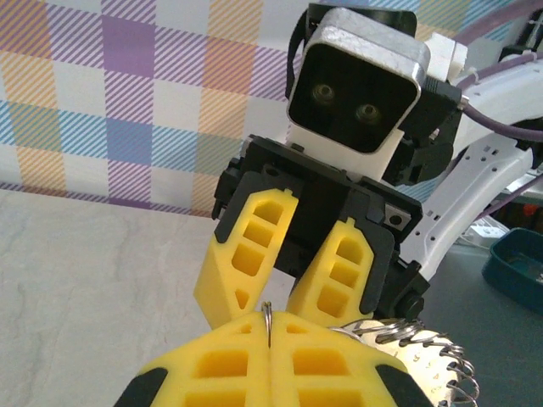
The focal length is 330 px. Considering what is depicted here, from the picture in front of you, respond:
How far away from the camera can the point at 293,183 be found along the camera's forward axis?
5.95 inches

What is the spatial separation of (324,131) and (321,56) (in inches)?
1.44

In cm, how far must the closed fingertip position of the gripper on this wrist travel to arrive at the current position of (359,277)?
5.0

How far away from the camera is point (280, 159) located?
6.15 inches

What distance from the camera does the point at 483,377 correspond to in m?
0.464

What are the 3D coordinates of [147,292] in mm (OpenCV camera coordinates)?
(-176, 129, 490)

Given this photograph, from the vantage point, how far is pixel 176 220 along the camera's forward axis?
66.4 centimetres

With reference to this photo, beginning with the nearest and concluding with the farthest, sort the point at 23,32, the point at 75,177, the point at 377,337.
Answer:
the point at 377,337 < the point at 23,32 < the point at 75,177

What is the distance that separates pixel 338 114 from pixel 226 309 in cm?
8.8

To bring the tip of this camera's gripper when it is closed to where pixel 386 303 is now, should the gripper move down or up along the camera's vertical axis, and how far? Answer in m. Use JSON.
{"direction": "down", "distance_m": 0.084}

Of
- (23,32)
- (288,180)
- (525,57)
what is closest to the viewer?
(288,180)

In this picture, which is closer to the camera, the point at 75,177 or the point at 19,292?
the point at 19,292

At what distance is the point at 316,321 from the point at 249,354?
0.053 metres

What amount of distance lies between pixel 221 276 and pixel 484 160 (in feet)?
1.347

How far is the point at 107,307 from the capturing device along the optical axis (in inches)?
17.87

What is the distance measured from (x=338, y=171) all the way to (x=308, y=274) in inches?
2.19

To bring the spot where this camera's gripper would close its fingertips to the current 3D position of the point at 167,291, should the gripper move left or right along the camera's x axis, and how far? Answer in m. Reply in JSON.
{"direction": "left", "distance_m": 0.150}

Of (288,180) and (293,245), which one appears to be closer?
(288,180)

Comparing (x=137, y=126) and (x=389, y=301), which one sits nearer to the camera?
(x=389, y=301)

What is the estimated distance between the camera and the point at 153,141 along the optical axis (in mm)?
666

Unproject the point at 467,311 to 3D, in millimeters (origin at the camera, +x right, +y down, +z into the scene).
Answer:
(353, 188, 579)

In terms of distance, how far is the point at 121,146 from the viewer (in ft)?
2.193

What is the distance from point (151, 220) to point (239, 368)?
0.619 metres

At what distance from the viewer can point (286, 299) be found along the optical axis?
0.530 m

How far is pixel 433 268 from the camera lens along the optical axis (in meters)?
0.402

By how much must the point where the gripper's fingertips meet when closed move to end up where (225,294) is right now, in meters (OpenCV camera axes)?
(-0.015, -0.004, 0.021)

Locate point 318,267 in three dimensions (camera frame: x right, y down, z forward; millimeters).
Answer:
(20, 24, 127)
